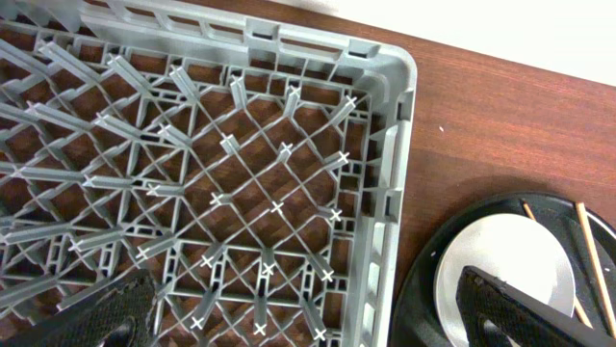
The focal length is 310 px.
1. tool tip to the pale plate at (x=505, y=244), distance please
approx 39.3 centimetres
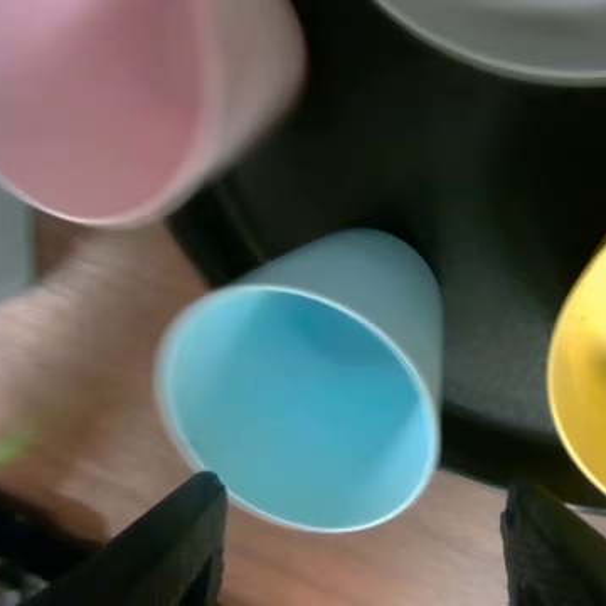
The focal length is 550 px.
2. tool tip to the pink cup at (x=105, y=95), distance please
approx 12.8 centimetres
